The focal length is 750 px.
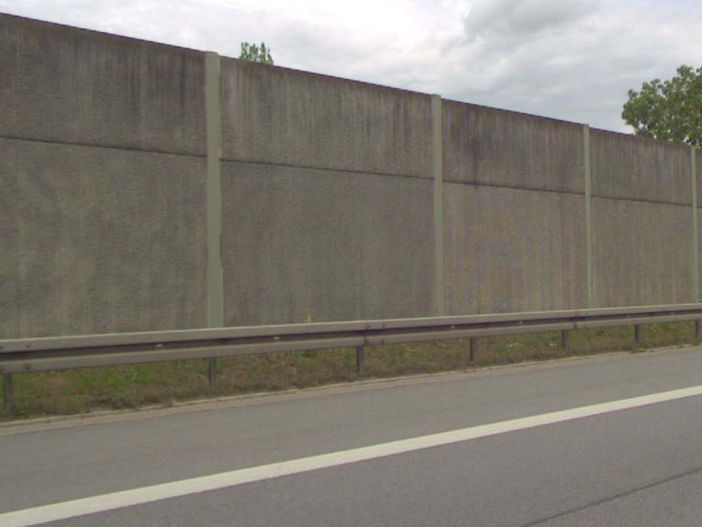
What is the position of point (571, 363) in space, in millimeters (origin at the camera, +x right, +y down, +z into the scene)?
(3241, 1410, 10665)

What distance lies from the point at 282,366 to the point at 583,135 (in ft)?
27.6

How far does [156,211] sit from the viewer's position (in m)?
10.1

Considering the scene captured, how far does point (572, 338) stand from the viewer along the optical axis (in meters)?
12.6

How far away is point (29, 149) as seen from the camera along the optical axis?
9372mm

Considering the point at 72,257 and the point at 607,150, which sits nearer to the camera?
the point at 72,257

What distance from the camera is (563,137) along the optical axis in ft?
47.4

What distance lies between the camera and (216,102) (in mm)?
10617

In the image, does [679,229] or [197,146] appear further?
[679,229]

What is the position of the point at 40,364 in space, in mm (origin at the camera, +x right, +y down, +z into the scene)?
(-2860, 908, 7403)

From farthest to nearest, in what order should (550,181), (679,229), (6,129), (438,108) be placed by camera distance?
(679,229)
(550,181)
(438,108)
(6,129)

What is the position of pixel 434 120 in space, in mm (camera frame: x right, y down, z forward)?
(1445, -2346, 12683)

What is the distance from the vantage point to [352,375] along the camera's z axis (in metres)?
9.43

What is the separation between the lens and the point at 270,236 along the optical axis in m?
11.0

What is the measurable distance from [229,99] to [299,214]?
185 cm

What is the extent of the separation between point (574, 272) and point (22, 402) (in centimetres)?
1034

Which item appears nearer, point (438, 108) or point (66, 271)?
point (66, 271)

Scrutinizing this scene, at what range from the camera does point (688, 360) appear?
35.6ft

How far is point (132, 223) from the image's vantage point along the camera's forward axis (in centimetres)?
999

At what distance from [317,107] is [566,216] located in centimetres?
583

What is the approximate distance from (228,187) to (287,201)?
920mm

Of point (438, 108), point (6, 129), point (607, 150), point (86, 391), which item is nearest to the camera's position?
point (86, 391)

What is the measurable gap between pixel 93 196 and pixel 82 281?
1021 mm
